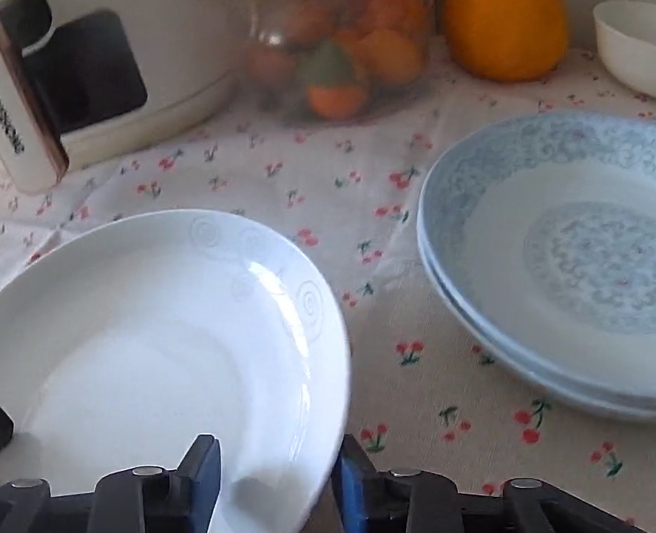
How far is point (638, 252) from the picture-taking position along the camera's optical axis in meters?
0.217

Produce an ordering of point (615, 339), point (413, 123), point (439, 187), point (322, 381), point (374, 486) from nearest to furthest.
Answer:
1. point (374, 486)
2. point (322, 381)
3. point (615, 339)
4. point (439, 187)
5. point (413, 123)

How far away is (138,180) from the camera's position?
337 millimetres

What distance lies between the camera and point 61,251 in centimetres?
19.8

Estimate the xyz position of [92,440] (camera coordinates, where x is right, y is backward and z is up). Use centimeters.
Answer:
(-7.8, -16.5, -5.7)

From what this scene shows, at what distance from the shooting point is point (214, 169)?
0.332 m

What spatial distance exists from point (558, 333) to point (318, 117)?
216 millimetres

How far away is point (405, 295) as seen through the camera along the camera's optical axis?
0.235m

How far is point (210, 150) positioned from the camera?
343mm

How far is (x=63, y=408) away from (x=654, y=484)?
0.696 ft

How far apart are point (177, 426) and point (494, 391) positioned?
0.377 ft

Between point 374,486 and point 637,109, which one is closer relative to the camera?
point 374,486

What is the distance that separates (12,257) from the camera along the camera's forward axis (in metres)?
0.305

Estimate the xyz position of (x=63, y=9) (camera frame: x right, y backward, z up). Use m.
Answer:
(-0.157, -0.286, 0.162)

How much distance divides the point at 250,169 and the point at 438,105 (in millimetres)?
131

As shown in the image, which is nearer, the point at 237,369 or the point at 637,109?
the point at 237,369

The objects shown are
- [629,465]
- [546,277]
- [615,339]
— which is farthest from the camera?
[546,277]

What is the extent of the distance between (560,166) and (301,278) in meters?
0.174

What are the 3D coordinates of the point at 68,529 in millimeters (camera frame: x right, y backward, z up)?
(-42, -75, -42)

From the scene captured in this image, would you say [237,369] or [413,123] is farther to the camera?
[413,123]

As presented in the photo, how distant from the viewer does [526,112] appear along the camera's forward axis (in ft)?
1.113

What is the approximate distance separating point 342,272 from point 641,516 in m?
0.162

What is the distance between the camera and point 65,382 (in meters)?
0.183
